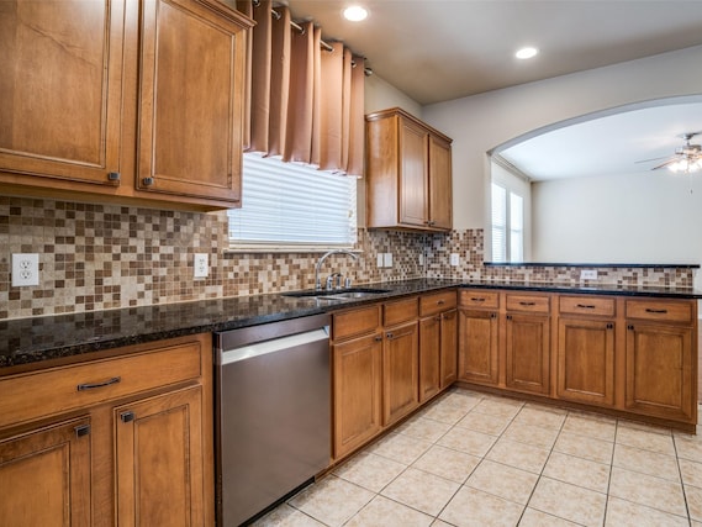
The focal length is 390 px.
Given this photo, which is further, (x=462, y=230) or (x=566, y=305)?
(x=462, y=230)

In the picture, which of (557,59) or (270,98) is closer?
(270,98)

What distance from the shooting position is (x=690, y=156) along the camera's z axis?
5.05 metres

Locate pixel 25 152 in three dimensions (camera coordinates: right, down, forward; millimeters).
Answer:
(-1001, -342, 1250)

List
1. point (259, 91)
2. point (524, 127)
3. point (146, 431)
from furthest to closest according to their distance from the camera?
1. point (524, 127)
2. point (259, 91)
3. point (146, 431)

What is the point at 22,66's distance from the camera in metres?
1.24

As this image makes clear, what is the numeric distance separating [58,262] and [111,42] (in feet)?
2.82

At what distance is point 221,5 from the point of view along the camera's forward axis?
1.76 metres

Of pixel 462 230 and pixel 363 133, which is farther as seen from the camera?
pixel 462 230

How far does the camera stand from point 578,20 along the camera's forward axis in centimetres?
248

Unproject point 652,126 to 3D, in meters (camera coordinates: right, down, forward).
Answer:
(3.62, -1.65, 4.55)

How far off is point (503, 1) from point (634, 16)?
0.89 m

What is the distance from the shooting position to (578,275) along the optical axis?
3226 mm

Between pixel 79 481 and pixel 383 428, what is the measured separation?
1612 millimetres

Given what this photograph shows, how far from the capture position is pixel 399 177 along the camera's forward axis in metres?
3.05

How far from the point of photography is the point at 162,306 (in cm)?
187

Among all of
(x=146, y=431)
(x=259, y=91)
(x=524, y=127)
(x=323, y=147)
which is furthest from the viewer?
(x=524, y=127)

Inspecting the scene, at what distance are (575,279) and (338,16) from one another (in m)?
2.71

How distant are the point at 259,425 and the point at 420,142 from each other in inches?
102

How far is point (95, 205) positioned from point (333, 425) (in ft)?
4.94

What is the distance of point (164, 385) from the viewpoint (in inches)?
53.1

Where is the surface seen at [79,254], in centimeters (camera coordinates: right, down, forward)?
(-112, -3, 167)

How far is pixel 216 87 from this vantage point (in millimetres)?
1755
